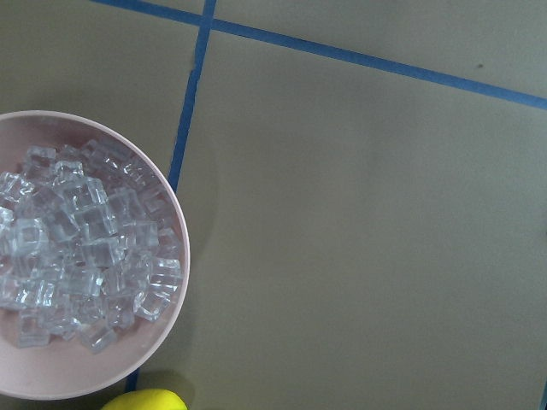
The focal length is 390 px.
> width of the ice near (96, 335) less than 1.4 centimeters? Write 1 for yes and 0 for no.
0
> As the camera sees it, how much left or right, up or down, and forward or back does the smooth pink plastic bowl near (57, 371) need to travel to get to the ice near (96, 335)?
Right: 2.2 centimeters, up: 2.2 centimeters, forward: 1.8 centimeters.
